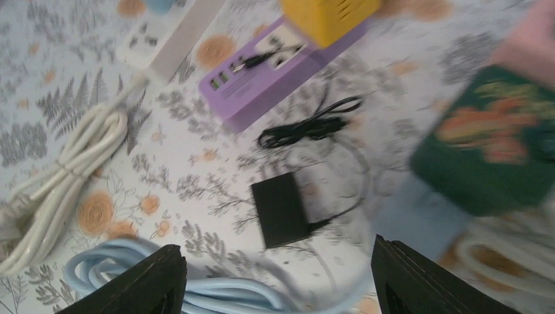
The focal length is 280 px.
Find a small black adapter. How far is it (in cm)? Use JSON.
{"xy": [280, 207], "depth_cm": 20.2}
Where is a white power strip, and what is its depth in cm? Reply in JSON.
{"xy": [155, 48], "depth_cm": 26.7}
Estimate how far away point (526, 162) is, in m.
0.12
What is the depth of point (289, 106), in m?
0.25
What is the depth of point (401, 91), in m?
0.23
